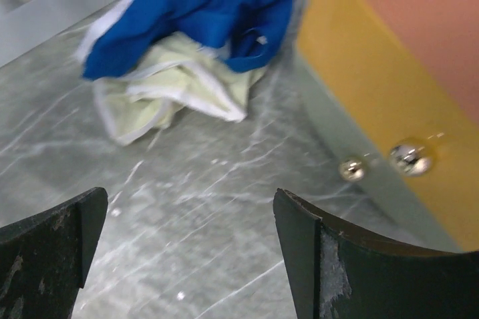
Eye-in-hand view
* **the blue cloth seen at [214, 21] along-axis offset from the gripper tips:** 18.5 centimetres
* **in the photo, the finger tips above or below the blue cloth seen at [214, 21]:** below
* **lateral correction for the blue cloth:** 1.7 centimetres to the right
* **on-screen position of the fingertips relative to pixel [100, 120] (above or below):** below
